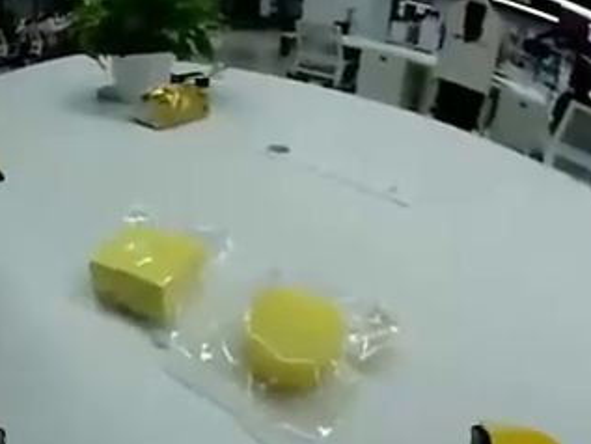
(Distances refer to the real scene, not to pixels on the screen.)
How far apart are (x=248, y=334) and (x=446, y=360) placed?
0.177m

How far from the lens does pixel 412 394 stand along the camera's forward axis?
280mm

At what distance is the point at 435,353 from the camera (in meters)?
0.320

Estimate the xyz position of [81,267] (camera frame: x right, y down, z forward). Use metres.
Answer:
(-0.216, 0.043, 0.355)

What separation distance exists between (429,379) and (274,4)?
225.65 inches

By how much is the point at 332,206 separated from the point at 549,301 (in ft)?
1.017

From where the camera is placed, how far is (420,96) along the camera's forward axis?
3270 mm

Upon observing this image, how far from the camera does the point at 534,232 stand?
556mm

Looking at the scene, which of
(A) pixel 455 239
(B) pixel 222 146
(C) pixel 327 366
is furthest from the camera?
(B) pixel 222 146

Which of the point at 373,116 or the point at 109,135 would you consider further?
the point at 373,116

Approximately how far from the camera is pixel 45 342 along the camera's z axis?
10.53 inches

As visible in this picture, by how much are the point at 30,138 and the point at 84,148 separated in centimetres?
17.1

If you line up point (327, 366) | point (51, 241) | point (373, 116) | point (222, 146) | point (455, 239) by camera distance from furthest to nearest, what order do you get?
point (373, 116), point (222, 146), point (455, 239), point (51, 241), point (327, 366)

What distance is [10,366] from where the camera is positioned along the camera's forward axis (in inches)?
9.39

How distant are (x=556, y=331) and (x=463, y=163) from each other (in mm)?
476

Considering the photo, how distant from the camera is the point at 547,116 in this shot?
2.445 meters

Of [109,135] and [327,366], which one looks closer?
[327,366]

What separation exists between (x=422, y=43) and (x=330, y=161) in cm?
513.4

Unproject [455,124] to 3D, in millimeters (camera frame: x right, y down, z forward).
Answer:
(1150, -706, 2593)

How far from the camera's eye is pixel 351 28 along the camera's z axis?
190.75 inches

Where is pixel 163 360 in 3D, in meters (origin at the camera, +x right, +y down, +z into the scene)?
(-0.100, 0.106, 0.277)

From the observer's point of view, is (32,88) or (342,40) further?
(342,40)

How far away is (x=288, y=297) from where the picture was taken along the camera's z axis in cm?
30.1
